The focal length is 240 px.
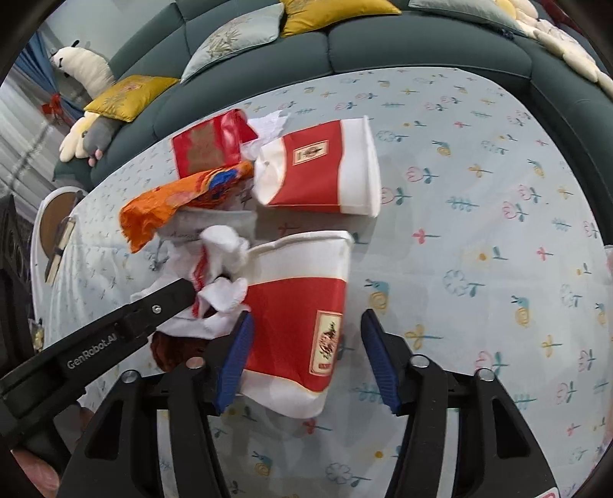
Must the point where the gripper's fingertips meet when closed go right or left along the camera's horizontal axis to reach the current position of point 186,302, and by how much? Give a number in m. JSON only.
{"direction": "left", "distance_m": 0.075}

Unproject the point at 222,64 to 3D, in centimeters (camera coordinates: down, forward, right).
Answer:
(-68.2, 59.4, -30.2)

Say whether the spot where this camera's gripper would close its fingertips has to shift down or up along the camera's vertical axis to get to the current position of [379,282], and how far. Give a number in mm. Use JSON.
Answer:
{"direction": "up", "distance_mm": 22}

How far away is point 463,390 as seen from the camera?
62 mm

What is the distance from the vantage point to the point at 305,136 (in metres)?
0.16

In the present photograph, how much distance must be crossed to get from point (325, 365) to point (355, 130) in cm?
14.3

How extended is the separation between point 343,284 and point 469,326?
0.08 m

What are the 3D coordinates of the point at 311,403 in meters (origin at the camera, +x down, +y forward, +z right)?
(0.068, 0.096, 0.002)

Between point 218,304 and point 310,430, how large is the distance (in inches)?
3.63

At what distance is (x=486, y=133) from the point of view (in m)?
0.15

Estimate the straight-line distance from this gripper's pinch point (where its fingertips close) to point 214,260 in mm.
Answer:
68

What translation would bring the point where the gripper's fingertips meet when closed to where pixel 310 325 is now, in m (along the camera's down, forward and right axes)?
(-0.007, -0.028, 0.000)

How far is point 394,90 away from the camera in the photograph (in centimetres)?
21.1

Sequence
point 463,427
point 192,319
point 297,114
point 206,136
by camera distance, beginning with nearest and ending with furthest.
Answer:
point 463,427 < point 192,319 < point 206,136 < point 297,114

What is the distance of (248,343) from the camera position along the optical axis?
0.10 meters

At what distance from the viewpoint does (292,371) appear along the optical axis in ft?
0.33

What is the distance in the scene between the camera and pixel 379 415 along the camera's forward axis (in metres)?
0.11

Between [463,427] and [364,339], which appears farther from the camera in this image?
[364,339]

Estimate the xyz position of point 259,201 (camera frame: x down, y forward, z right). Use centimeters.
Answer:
(-3.8, 15.7, -3.3)

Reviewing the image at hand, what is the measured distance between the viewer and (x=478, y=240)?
12.5cm

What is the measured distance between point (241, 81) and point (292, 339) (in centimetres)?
76.2

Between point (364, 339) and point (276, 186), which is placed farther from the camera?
point (276, 186)

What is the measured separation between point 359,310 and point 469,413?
0.290 feet

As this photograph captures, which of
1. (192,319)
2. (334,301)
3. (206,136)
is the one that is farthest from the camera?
(206,136)

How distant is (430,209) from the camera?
145mm

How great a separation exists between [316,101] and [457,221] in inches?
8.36
